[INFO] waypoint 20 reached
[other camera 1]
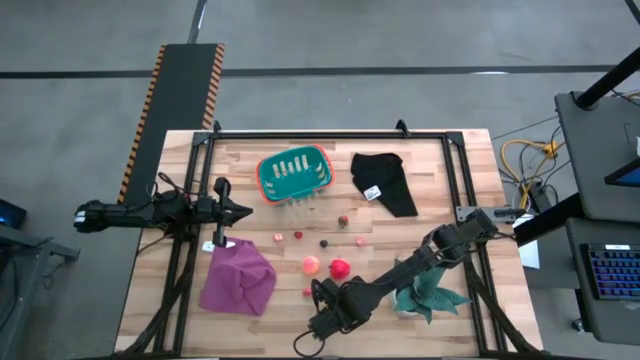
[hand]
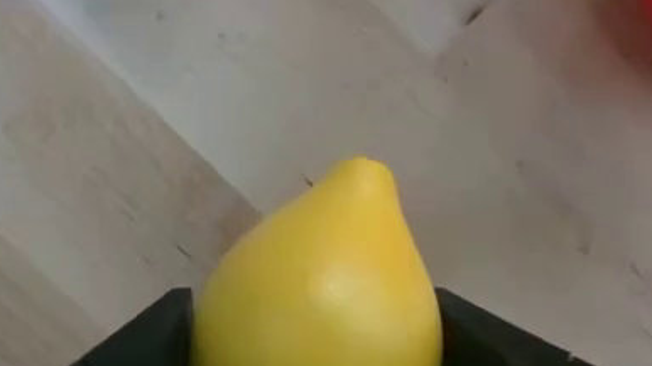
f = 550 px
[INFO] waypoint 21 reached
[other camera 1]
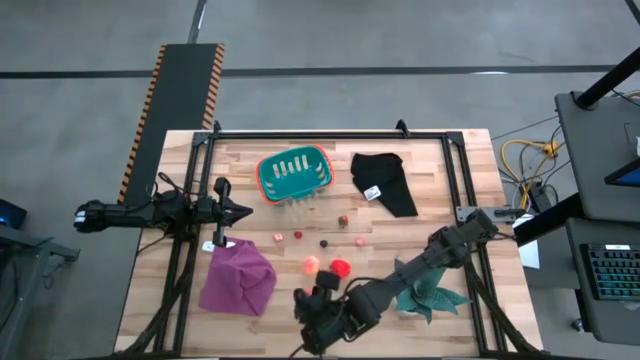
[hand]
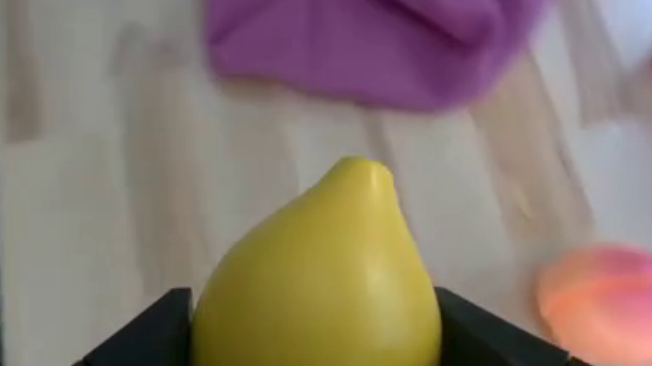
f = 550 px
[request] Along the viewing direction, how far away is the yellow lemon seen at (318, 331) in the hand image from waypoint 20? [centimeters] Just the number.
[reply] 8.2
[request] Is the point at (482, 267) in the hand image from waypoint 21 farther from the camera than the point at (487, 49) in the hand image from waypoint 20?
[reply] yes
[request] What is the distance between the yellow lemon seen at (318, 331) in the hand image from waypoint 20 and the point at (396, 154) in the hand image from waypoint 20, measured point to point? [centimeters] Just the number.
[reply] 4.6
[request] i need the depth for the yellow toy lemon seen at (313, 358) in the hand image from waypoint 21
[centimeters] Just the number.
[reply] 8.0
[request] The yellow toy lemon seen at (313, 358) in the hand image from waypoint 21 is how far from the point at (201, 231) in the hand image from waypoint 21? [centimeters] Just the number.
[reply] 17.4
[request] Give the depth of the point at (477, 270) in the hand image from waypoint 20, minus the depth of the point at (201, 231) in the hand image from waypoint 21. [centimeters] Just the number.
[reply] -12.7
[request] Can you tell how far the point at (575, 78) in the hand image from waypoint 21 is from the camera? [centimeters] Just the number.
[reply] 29.8
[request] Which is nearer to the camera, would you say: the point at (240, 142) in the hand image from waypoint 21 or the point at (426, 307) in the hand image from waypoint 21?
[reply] point at (426, 307) in the hand image from waypoint 21
